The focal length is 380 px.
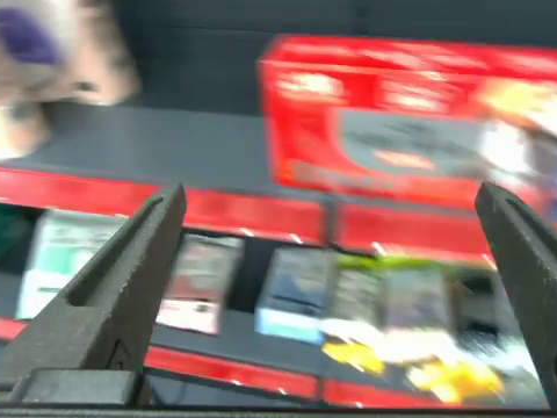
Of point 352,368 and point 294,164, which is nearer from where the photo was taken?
point 294,164

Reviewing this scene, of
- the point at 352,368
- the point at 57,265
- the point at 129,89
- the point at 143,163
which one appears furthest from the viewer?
the point at 57,265

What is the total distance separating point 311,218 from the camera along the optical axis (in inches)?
14.18

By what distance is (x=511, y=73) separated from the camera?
10.22 inches

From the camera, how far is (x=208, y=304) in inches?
27.85

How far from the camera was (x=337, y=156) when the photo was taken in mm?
330

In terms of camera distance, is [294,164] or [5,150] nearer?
[294,164]

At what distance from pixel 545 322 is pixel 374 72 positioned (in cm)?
22.8

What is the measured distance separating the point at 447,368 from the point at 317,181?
1.360 feet

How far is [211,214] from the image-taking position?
384mm

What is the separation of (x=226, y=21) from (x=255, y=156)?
9.99 inches

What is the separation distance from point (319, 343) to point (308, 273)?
127mm

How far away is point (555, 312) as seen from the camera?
0.08 m

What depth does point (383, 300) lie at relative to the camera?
69.1cm

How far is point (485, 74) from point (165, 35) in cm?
47.3

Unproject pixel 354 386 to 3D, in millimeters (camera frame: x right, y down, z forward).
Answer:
(123, 289, 621)

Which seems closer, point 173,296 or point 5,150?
point 5,150

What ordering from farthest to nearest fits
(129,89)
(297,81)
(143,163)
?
(129,89)
(143,163)
(297,81)

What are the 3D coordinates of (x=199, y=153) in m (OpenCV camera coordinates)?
(-0.086, -0.060, 0.419)

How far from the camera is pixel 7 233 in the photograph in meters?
0.87

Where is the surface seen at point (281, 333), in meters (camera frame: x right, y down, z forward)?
(0.004, 0.222, 0.685)

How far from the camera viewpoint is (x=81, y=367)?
0.07 meters

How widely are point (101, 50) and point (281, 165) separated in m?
0.29
